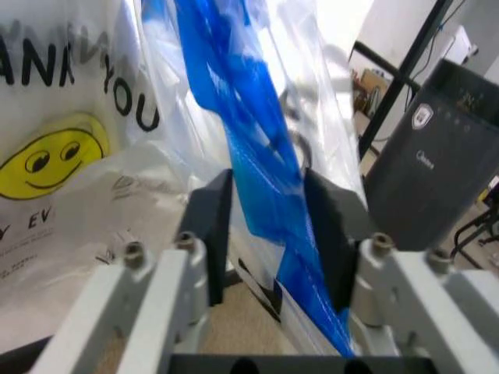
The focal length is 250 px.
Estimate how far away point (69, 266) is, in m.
0.35
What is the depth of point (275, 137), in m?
0.14
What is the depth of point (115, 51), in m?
0.25
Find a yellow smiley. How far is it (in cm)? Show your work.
Location: (45, 163)
Endpoints: (35, 138), (65, 181)
Span in the image = √((65 − 35)² + (181 − 138)²) = 52 px
Actual span ≈ 4.9 cm
Depth = focal length × actual span / span in the image = 250 × 4.9 / 52 = 23.6 cm
